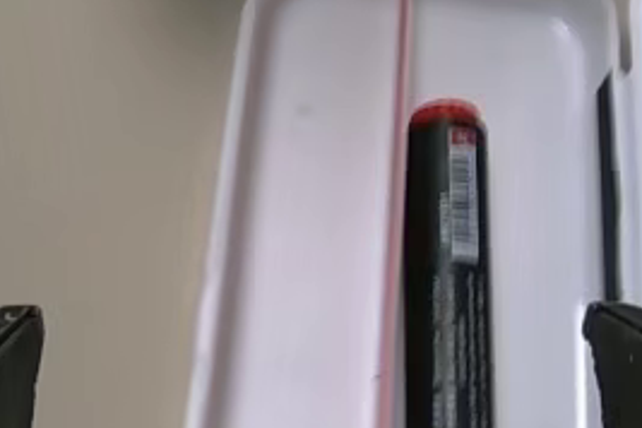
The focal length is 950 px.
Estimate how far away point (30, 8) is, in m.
0.235
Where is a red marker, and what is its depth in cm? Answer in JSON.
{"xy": [450, 371], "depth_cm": 19.2}
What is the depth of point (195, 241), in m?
0.214
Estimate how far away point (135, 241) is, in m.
0.213
